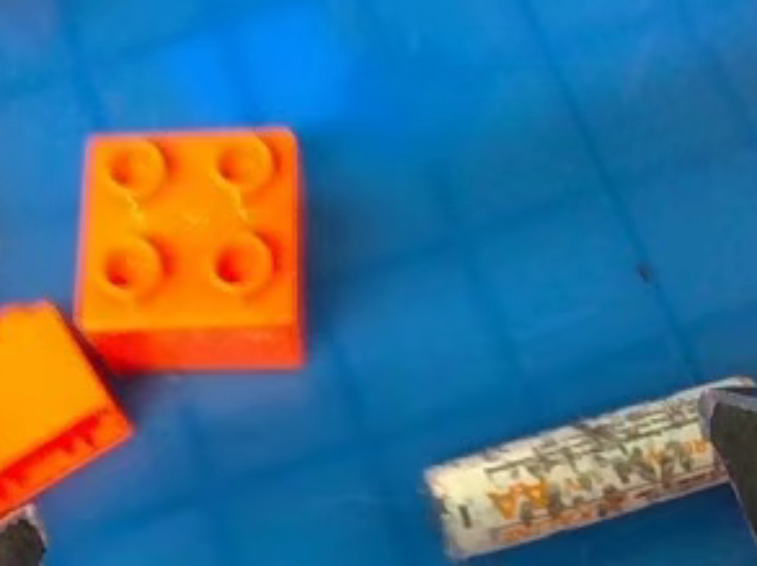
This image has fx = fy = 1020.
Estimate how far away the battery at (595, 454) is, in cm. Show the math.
Actual size ~ 1.4 cm
Edges: (585, 419), (614, 518)
Size in the image = sqrt((614 - 585)**2 + (518 - 419)**2) = 103 px
Depth = focal length * actual size / size in the image = 1020 * 1.4 / 103 = 13.9 cm
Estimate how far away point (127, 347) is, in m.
0.15
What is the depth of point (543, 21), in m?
0.17
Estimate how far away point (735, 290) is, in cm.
15.6
